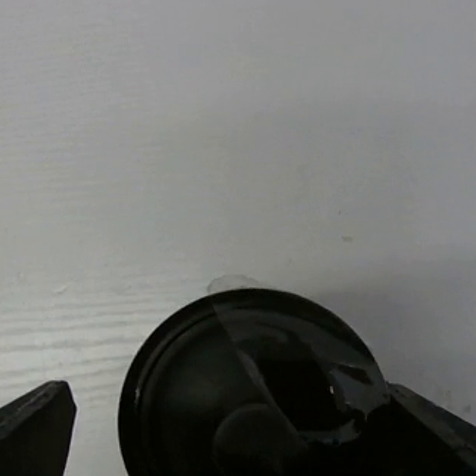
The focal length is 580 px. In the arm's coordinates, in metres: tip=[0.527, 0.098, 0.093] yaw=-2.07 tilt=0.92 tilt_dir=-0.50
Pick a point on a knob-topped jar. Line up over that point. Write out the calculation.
Knob-topped jar: at (252, 426)
Spot straight below the gripper: (220, 394)
Error right in the picture ≈ 0.007 m
Error up in the picture ≈ -0.005 m
Picture right, in the arm's axes = (cos(yaw), sin(yaw)) = (cos(-2.07), sin(-2.07)) = (-0.479, -0.878)
Picture up, in the arm's axes = (-sin(yaw), cos(yaw)) = (0.878, -0.479)
Move = error right × picture right + error up × picture up = 0.007 × (-0.479, -0.878) + (-0.005) × (0.878, -0.479) = (-0.008, -0.004) m
Target = tip + move = (0.527, 0.098) + (-0.008, -0.004) = (0.519, 0.094) m
Length of the move = √((-0.008)² + (-0.004)²) = 0.009 m
Lined up before moving (within 0.02 m)? 0.009 < 0.02, so yes
